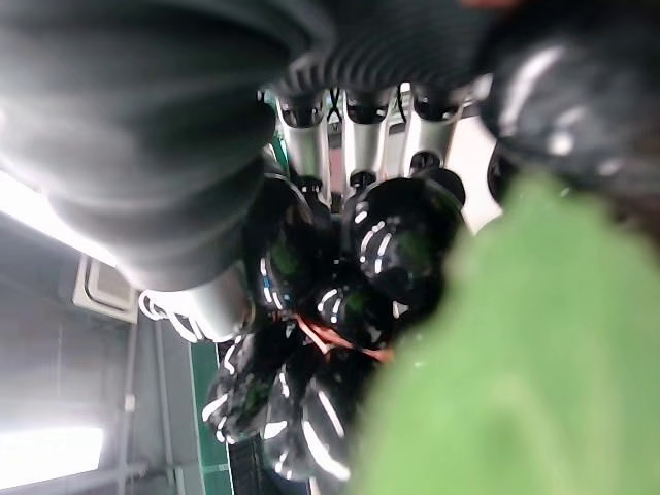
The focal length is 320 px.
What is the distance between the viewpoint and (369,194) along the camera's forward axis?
0.275ft

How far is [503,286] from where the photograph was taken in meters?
0.069

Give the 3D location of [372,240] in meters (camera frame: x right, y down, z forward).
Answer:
(0.014, -0.005, 0.079)

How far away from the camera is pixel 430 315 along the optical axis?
7.7 cm

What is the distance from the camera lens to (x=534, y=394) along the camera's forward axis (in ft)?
0.199

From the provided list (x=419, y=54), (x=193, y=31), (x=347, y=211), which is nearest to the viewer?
(x=193, y=31)

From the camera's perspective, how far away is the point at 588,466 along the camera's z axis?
5.5cm

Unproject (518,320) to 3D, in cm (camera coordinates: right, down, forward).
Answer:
(4.1, 1.1, 6.6)

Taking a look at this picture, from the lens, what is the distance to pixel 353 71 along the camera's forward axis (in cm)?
7.3

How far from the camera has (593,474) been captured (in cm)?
5.4

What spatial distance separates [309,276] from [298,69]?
0.049 metres

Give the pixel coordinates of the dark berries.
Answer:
(392, 237)

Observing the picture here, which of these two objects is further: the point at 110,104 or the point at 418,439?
the point at 418,439

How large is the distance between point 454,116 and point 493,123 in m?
0.069

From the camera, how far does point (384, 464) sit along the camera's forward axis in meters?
0.071

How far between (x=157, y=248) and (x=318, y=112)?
0.309ft

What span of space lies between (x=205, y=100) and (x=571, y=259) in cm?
7.4

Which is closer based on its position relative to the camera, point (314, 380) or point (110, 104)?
point (110, 104)
